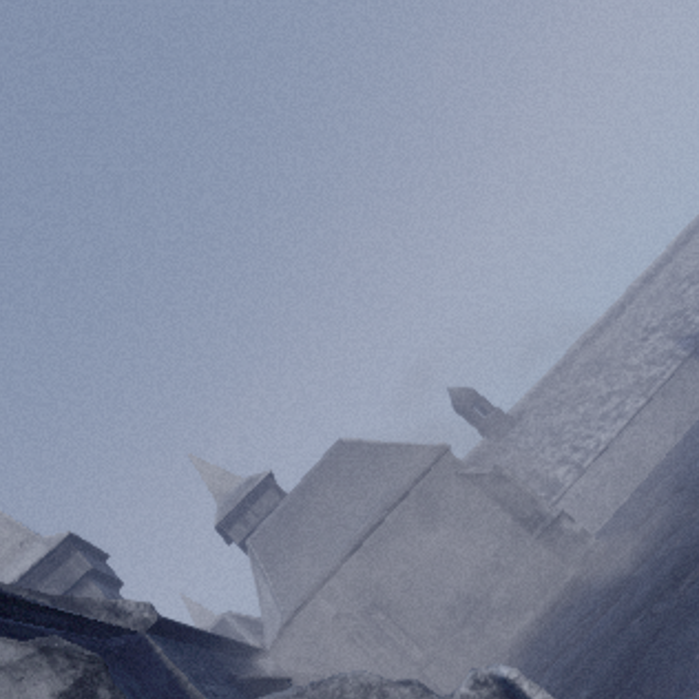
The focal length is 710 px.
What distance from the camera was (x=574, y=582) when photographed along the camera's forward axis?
89.2 ft

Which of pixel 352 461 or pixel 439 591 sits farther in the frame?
pixel 352 461

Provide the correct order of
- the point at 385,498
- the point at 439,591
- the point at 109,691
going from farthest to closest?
1. the point at 385,498
2. the point at 439,591
3. the point at 109,691

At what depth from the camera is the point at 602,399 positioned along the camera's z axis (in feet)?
147

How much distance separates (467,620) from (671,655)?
17.4 metres

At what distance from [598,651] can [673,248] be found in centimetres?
4528

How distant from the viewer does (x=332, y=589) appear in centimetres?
2860

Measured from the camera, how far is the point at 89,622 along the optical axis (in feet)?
34.9

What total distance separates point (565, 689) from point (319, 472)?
63.5ft

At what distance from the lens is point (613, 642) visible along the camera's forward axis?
14.8 meters

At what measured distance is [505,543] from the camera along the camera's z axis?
28.2 meters

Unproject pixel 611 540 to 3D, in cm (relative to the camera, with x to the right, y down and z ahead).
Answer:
(1144, 848, 3021)

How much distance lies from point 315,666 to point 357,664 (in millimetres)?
1847

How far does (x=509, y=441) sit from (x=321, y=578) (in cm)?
2175

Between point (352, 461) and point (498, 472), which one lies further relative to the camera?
point (352, 461)

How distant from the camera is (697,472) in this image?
24.8m

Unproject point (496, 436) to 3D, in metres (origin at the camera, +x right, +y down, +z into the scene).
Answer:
(9.89, 6.18, 47.60)

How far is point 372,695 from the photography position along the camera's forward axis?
12215 millimetres

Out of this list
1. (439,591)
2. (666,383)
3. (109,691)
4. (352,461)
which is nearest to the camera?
(109,691)

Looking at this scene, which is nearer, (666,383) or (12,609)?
(12,609)

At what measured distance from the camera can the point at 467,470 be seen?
29476 mm

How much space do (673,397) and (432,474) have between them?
67.1 ft

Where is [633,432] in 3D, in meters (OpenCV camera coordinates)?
(16.62, 5.15, 41.72)
